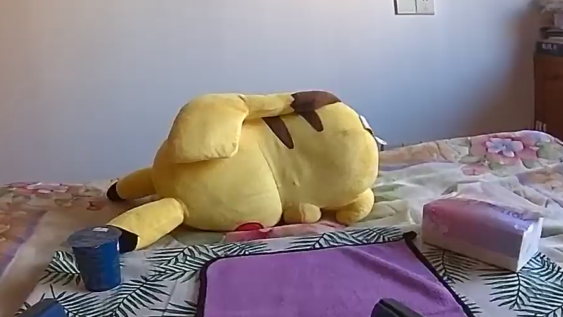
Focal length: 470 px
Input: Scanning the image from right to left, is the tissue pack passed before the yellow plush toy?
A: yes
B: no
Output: A: yes
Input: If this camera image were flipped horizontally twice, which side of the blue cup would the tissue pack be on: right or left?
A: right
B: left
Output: A: right
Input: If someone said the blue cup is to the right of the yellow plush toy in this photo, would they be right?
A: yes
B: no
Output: B: no
